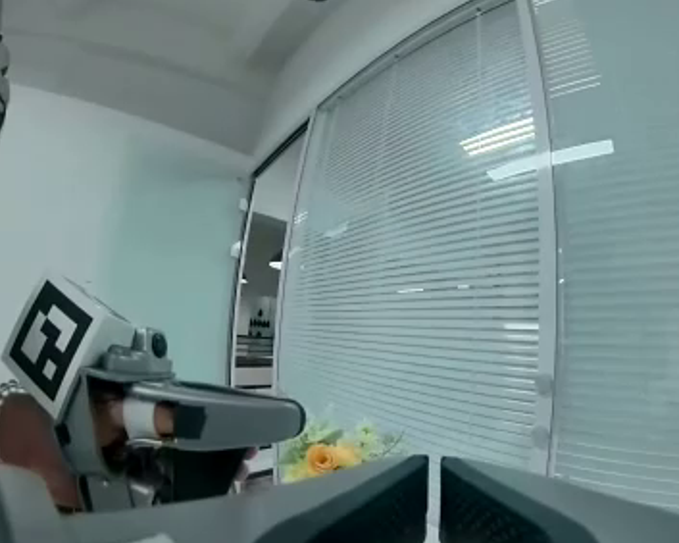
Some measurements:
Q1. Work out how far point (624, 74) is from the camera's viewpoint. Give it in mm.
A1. Somewhere near 368mm.

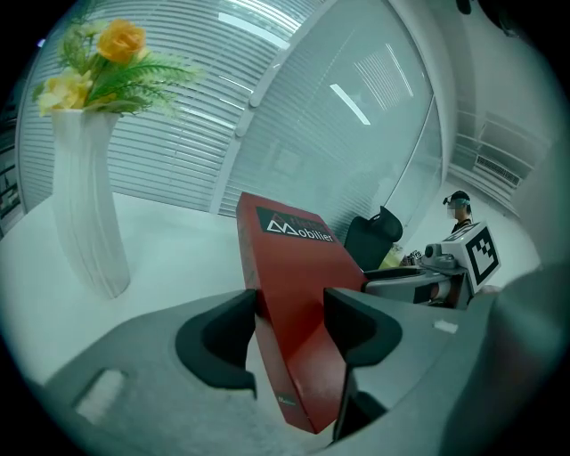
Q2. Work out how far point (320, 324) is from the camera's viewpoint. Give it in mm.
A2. Somewhere near 86mm.

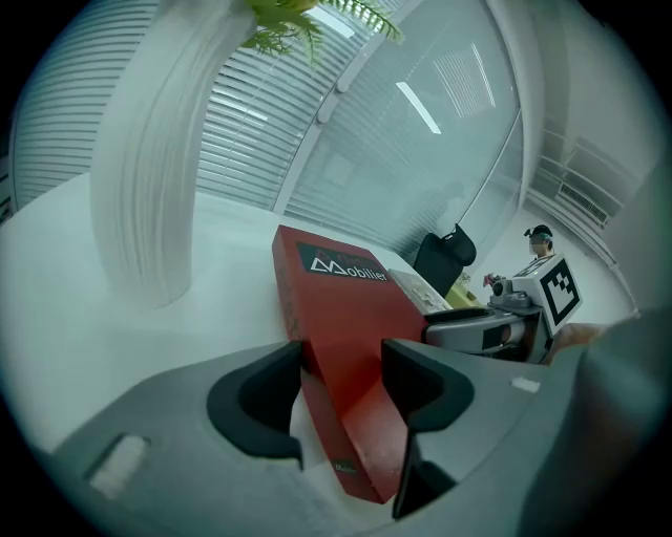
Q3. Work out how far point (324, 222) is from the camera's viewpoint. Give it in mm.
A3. Somewhere near 541mm.

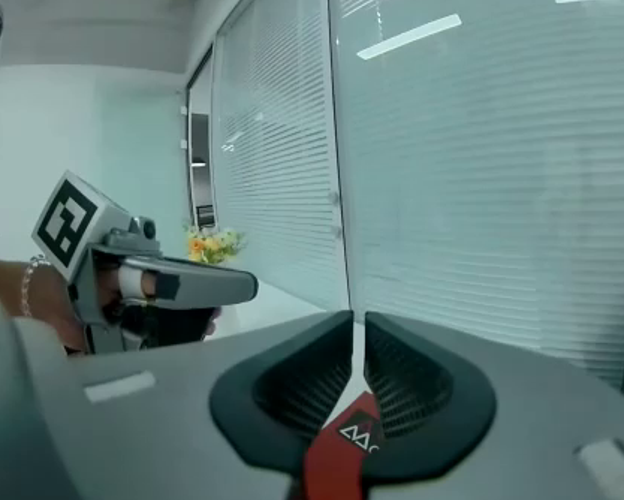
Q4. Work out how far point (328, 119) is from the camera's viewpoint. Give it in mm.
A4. Somewhere near 582mm.

